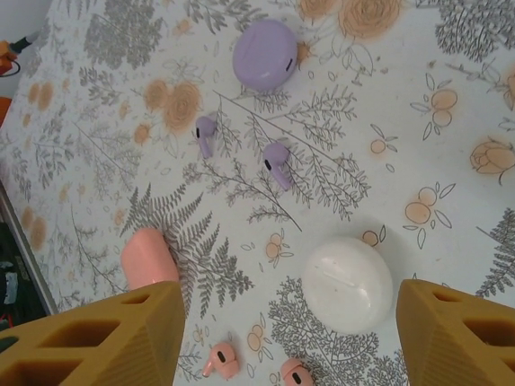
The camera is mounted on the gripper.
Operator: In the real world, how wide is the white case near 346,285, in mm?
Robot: About 47mm
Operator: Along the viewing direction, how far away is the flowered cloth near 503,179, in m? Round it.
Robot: About 0.17m
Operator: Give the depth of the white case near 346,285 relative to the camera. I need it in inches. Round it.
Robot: About 7in
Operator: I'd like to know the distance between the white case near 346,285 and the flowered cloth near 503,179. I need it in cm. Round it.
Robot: About 9cm
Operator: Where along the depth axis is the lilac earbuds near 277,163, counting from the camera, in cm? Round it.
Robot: About 23cm
